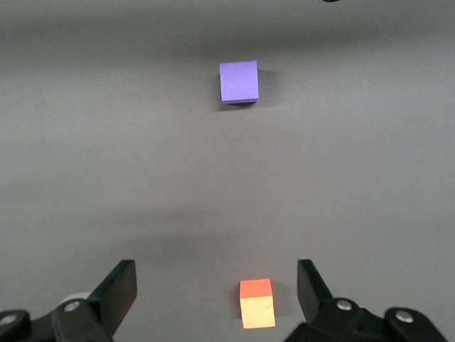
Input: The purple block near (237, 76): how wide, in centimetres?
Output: Around 6.1 centimetres.
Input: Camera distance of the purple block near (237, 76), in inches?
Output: Around 17.9 inches.
